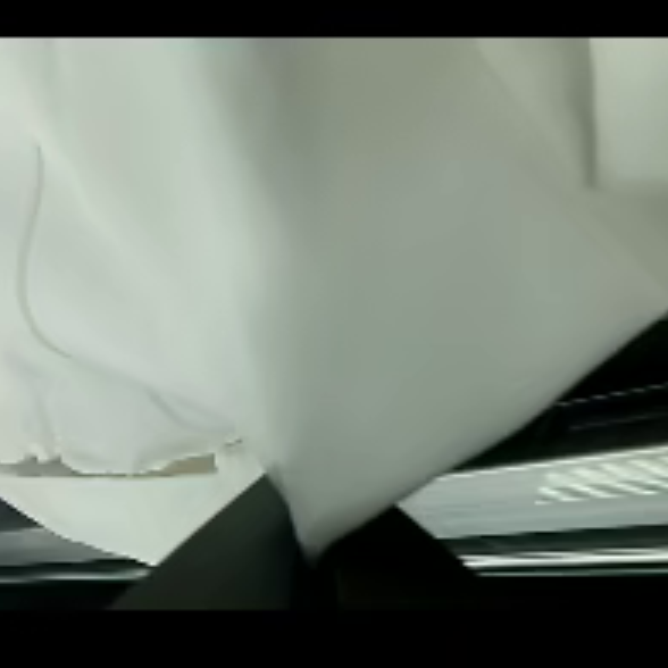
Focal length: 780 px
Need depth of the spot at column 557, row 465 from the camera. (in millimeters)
Somewhere near 216 millimeters.

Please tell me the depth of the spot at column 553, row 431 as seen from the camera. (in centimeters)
21.2 centimeters or so.

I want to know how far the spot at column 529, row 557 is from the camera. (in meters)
I'd say 0.242 meters.

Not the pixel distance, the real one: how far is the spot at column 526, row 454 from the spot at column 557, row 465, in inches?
Just about 0.3 inches.

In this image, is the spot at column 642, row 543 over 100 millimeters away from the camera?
yes

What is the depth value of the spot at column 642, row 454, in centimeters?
Its depth is about 20.2 centimeters.

